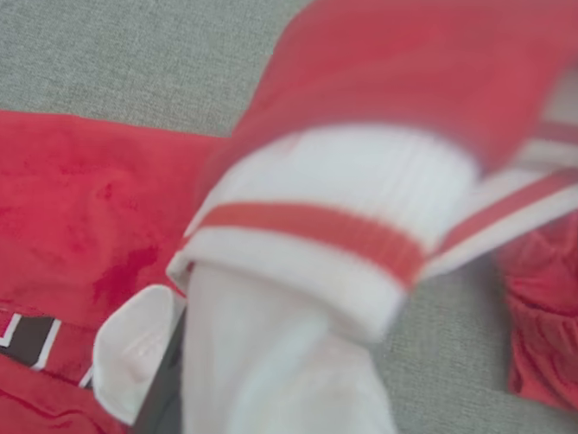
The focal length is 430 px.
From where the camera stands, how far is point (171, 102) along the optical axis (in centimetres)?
18.2

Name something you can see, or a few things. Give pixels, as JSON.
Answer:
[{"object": "striped band", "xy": [321, 237]}]

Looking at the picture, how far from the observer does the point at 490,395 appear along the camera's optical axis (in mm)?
175

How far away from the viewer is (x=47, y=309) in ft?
0.442

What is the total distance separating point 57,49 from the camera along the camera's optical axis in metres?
0.177

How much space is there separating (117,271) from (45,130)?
64mm

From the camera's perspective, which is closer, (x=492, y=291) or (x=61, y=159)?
(x=61, y=159)

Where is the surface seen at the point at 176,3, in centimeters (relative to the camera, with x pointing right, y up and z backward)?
(-5.3, 9.9, -20.1)

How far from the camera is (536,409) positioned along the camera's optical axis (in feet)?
0.582

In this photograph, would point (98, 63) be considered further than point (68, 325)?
Yes

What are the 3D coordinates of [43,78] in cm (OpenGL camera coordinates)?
(-10.3, 5.9, -17.1)

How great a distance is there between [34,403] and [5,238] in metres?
0.059

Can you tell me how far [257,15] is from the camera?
210mm

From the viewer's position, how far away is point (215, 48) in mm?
197

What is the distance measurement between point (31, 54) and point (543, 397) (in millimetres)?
247

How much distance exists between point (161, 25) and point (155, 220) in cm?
9.6

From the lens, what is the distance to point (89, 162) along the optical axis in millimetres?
157

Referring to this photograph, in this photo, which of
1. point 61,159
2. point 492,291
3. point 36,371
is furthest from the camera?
point 492,291
